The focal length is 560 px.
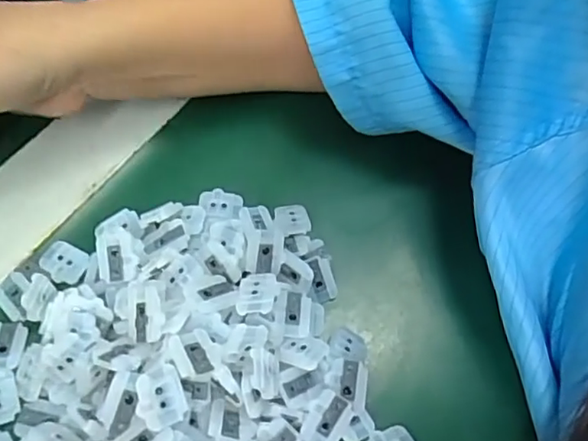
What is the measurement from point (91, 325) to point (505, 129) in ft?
0.618

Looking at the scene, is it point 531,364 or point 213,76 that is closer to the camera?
point 531,364

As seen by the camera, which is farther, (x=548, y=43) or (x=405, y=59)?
(x=405, y=59)

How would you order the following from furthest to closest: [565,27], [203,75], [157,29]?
1. [203,75]
2. [157,29]
3. [565,27]

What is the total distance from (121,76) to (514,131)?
17.8 centimetres

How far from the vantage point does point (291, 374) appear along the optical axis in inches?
9.02

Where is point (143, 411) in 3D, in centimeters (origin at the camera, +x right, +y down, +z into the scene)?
(-5.4, 6.8, 20.3)

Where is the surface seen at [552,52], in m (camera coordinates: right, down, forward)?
(0.105, -0.069, 0.228)

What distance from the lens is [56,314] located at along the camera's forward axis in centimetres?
23.6

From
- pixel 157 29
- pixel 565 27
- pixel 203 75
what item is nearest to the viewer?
pixel 565 27

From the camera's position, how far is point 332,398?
0.222 metres

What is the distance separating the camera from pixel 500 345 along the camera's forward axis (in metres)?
0.257

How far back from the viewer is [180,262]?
0.245 m

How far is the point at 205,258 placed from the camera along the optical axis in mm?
249

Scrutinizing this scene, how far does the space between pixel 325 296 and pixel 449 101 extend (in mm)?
108

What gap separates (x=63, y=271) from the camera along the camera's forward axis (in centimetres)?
25.9

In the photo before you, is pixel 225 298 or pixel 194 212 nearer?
pixel 225 298

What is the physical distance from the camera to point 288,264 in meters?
0.252

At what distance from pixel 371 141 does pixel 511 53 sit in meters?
0.093

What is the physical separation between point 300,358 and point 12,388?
0.119 m

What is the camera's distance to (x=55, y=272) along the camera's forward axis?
0.258 meters

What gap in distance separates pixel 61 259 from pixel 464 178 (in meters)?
0.205

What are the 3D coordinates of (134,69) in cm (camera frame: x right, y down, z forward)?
(-7.5, -7.1, 26.0)
